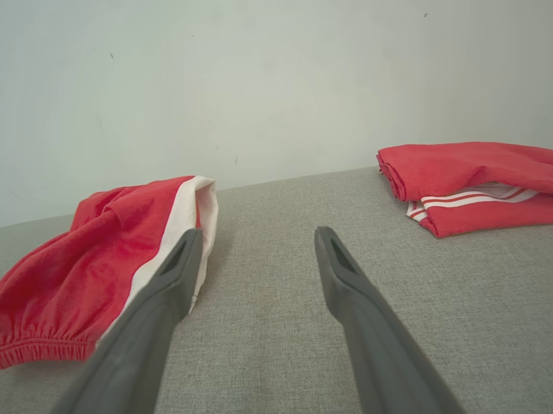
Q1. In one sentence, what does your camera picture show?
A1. It shows two folded red-and-white cloth items on a grey surface against a pale wall, with my gripper fingers in the foreground.

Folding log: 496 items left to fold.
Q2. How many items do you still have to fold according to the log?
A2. 496 items

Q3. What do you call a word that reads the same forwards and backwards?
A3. A palindrome

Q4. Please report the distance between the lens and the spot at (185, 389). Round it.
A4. ~17 cm

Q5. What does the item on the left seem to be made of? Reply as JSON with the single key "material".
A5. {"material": "fabric"}

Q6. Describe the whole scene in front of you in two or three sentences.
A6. Two red pieces of fabric with white details lie on a grey, cloth-textured surface, one loosely folded on the left and one more neatly folded on the right. A plain pale wall rises behind them. My two dark gripper fingers reach in from the bottom of the view.

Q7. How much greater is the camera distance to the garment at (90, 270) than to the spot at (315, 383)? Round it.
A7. ~3 cm

